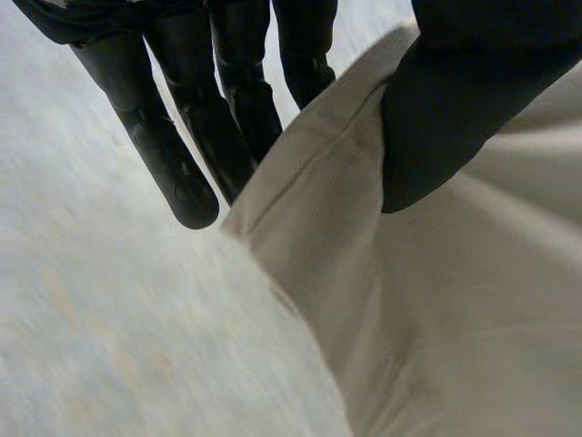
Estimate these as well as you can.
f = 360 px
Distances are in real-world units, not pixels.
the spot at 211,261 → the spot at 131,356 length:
21.2 cm
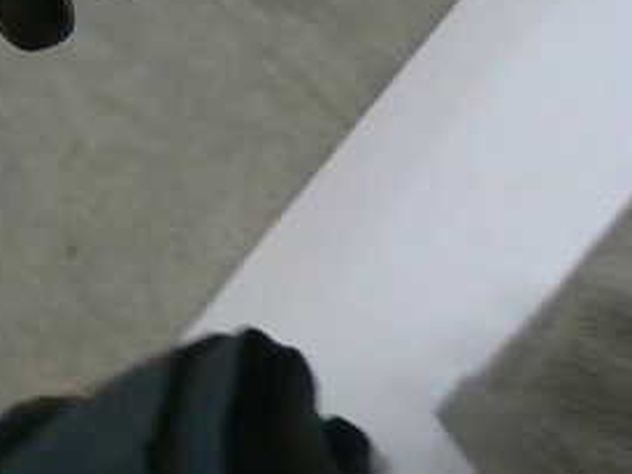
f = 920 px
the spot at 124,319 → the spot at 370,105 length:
24.2 cm
